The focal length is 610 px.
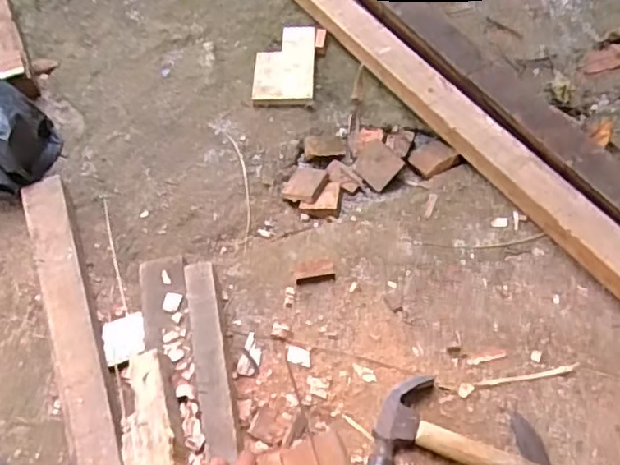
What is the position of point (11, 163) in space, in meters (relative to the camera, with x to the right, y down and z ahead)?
(-0.429, -0.099, 0.869)

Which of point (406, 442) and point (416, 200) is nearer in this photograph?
point (406, 442)

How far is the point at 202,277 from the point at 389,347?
0.256 metres

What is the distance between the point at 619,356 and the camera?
0.756m

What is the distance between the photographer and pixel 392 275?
0.828 metres

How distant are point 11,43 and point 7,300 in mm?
471

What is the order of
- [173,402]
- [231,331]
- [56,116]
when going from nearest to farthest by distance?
[173,402] → [231,331] → [56,116]

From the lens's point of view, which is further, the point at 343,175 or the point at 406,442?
the point at 343,175

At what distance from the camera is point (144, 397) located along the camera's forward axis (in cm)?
67.7

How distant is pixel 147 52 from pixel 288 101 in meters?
0.290

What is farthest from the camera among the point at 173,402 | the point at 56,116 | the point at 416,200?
the point at 56,116

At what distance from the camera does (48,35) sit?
1.105 metres

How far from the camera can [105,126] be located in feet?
3.256

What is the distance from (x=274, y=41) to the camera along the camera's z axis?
106.9cm

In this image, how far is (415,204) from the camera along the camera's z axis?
885 millimetres

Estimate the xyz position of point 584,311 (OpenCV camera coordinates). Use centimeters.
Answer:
(35.3, 10.2, 78.7)

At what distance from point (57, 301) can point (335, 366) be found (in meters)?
0.370

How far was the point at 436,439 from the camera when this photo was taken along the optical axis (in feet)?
2.265

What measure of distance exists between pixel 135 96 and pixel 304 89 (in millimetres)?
288

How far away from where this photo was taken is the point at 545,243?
839mm

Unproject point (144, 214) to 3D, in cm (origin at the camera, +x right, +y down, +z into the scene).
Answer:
(-24.5, -2.7, 89.8)

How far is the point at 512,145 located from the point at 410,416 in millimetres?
412

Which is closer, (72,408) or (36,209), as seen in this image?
(72,408)
